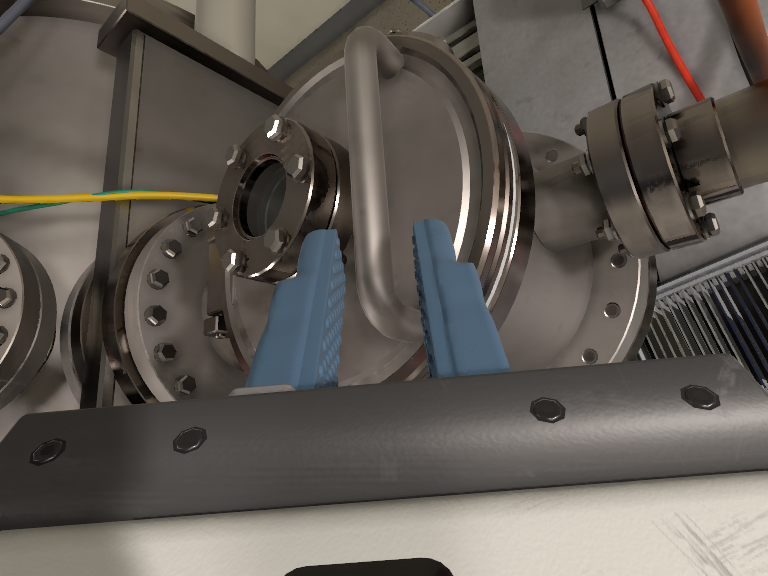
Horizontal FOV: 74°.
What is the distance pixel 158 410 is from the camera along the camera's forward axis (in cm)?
7.8

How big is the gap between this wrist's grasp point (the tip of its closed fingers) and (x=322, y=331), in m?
0.055

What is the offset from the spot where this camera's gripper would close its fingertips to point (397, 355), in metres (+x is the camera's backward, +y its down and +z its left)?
(-0.038, 0.038, -0.007)

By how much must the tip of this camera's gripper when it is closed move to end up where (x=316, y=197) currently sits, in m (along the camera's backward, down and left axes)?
(-0.030, -0.023, 0.024)

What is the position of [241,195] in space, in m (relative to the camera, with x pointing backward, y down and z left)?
(-0.228, -0.042, 0.064)

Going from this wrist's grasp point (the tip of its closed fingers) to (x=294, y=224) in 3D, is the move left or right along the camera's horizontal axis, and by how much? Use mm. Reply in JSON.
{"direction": "left", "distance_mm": 32}

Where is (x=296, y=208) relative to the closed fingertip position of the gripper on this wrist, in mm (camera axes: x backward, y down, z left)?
(-32, -19, 32)

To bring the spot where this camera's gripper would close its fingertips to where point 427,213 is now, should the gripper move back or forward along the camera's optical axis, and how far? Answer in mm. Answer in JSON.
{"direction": "forward", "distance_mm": 38}

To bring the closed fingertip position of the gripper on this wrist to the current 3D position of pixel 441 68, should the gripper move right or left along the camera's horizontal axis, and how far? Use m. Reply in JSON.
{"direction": "right", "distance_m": 0.026}

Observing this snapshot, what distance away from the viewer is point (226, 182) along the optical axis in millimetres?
235

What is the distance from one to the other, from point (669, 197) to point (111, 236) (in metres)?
0.357

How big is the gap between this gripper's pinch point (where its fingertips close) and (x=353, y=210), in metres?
0.028

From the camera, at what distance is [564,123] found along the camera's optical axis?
45.9 cm

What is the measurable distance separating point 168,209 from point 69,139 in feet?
0.469

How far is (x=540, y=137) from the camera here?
331 mm

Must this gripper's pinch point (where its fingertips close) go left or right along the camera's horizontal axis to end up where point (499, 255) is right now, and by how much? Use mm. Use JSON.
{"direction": "right", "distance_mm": 44}

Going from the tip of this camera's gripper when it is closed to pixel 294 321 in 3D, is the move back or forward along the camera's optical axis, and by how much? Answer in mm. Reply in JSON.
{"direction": "back", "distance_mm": 47}

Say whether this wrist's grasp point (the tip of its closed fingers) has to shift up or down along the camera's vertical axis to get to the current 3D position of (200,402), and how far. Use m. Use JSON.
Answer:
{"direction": "down", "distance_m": 0.029}

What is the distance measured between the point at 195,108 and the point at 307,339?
0.412m

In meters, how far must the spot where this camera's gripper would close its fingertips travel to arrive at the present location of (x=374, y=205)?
0.025
